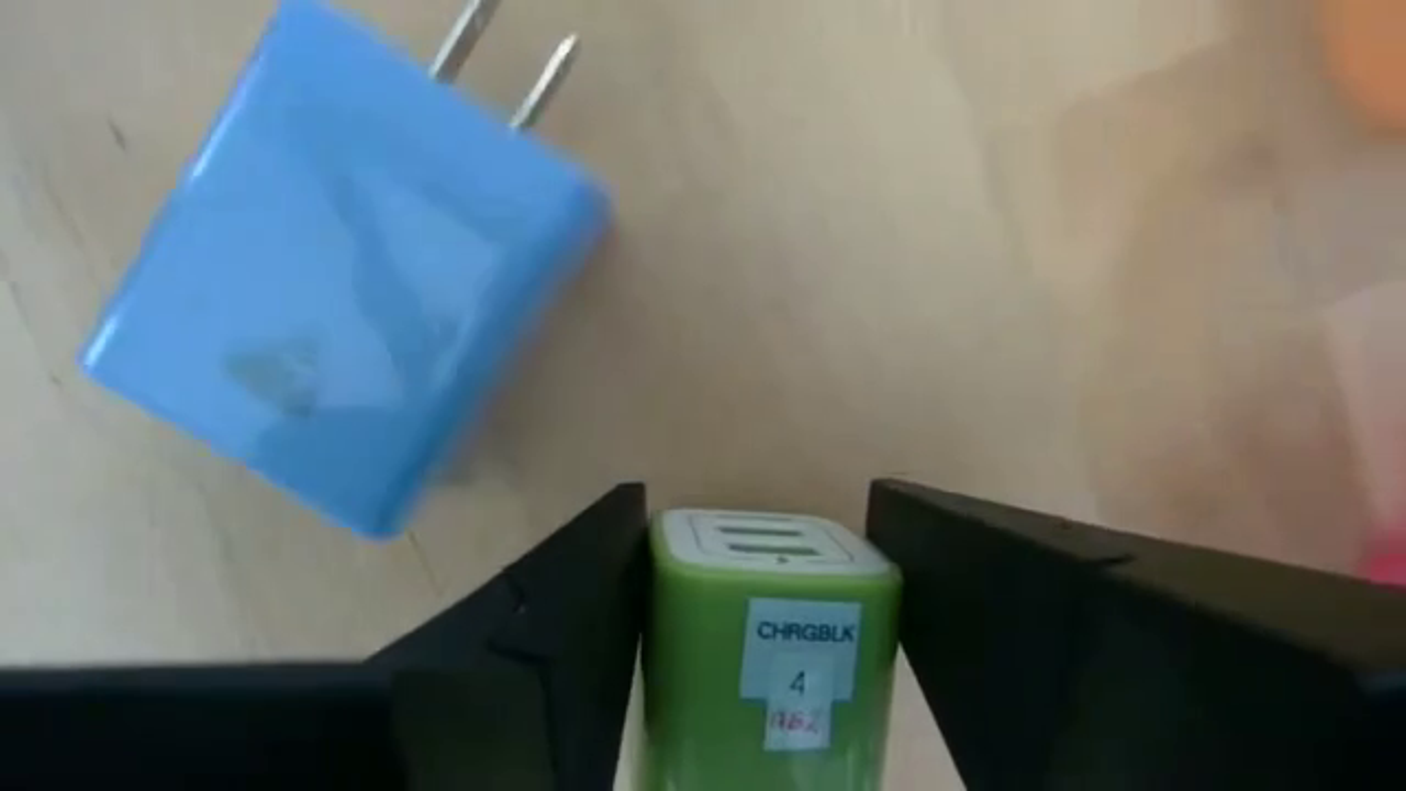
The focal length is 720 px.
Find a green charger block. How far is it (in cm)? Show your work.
Pixel: (774, 618)
Endpoints: (647, 648), (893, 660)
Size in the image = √((893 − 647)² + (660 − 648)²) = 246 px
True size ≈ 3.0 cm
Distance from the camera = focal length × true size ÷ size in the image = 720 × 3.0 ÷ 246 = 8.8 cm
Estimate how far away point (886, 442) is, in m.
0.122
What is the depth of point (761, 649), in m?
0.082
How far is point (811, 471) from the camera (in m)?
0.121
